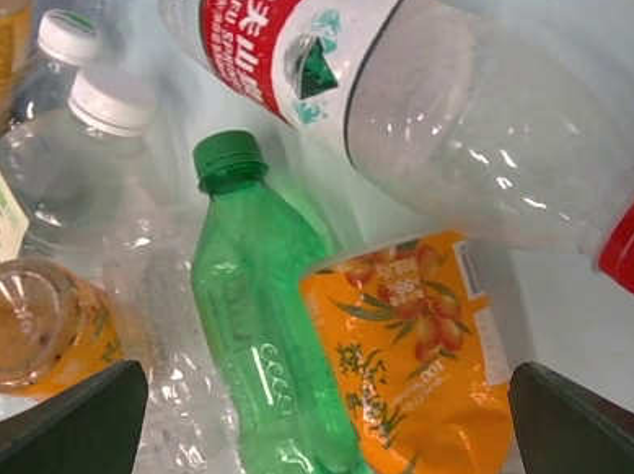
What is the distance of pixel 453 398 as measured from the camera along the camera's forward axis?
20.3 cm

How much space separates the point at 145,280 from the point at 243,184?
67 millimetres

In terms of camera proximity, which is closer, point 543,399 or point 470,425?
point 543,399

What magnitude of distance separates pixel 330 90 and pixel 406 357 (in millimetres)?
86

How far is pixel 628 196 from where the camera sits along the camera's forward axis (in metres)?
0.162

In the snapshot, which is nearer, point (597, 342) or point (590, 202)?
point (590, 202)

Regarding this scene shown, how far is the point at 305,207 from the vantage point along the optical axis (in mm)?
292

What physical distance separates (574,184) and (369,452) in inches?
4.01

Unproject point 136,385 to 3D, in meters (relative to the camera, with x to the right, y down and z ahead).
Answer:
(-0.041, 0.033, 0.142)

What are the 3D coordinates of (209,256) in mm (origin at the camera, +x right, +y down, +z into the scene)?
(-44, 8, 262)

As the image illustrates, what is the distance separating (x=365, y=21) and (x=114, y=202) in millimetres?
183

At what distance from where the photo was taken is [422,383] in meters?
0.200

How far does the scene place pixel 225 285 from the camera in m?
0.254

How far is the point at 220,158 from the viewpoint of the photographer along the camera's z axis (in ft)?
0.887

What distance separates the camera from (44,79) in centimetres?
36.4

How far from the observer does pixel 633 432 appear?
9.2 cm

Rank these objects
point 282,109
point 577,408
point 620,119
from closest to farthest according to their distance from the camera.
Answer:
point 577,408 → point 620,119 → point 282,109

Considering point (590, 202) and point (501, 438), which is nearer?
point (590, 202)

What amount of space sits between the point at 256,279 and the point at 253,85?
73 mm

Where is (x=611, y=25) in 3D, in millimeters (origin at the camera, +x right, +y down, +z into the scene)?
(91, -65, 201)

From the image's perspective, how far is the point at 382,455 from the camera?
19.7 centimetres

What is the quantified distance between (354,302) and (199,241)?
0.098 meters

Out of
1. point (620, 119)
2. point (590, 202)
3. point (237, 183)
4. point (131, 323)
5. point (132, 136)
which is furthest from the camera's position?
point (132, 136)
